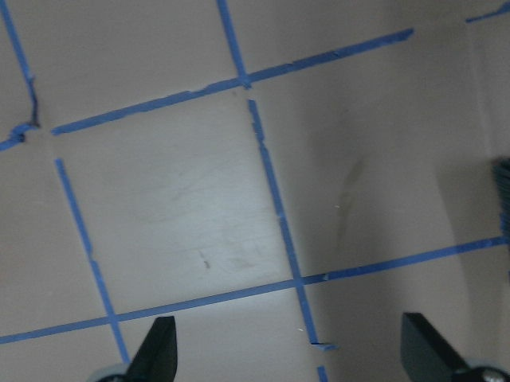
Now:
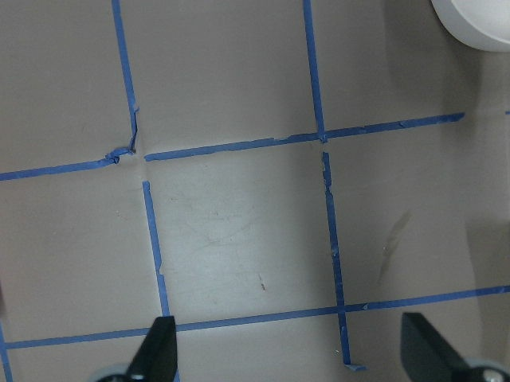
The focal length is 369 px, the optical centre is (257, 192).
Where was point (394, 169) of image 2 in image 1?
[338, 110]
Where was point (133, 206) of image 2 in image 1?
[50, 189]
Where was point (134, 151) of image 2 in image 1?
[38, 126]
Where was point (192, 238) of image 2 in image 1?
[119, 217]
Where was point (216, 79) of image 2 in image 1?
[113, 30]
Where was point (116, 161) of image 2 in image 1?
[22, 140]
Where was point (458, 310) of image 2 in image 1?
[437, 271]
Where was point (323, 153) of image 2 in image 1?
[250, 102]
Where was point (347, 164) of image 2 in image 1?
[281, 111]
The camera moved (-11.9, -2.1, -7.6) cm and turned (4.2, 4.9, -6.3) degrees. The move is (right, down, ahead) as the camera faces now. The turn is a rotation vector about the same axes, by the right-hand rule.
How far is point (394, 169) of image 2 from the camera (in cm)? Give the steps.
Same point in image 1: (338, 110)
Lens distortion: small
With the camera's turn undone = (338, 110) rotated by (-4.2, -4.9, 6.3) degrees = (311, 146)
Disparity in x = 311 - 394 = -83 px
Pixels from centre = 311 - 257 = 54 px
Depth = (focal length * move right - pixels from centre * move ahead) / disparity = (369 * (-11.9) - 54 * (-7.6)) / (-83) = (-4391.1 - (-410.4)) / (-83) = -3980.7 / (-83) = 48.0 cm
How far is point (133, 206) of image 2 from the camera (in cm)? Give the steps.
Same point in image 1: (50, 189)
Lens distortion: small
With the camera's turn undone = (50, 189) rotated by (-4.2, -4.9, 6.3) degrees = (7, 191)
Disparity in x = 7 - 133 = -126 px
Pixels from centre = 7 - 257 = -250 px
Depth = (focal length * move right - pixels from centre * move ahead) / disparity = (369 * (-11.9) - (-250) * (-7.6)) / (-126) = (-4391.1 - 1900) / (-126) = -6291.1 / (-126) = 49.9 cm
